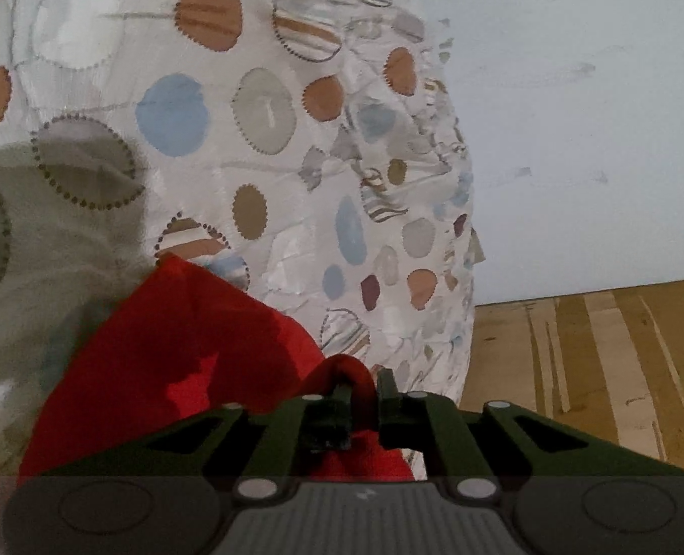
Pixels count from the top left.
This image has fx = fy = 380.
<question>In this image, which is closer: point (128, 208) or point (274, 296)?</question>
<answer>point (128, 208)</answer>
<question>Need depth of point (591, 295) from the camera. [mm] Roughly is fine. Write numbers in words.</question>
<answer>one thousand four hundred twenty-four millimetres</answer>
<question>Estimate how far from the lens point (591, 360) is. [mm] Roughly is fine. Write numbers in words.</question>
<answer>one thousand one hundred sixty-two millimetres</answer>
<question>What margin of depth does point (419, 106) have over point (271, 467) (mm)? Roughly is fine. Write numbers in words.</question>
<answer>three hundred fifty-two millimetres</answer>
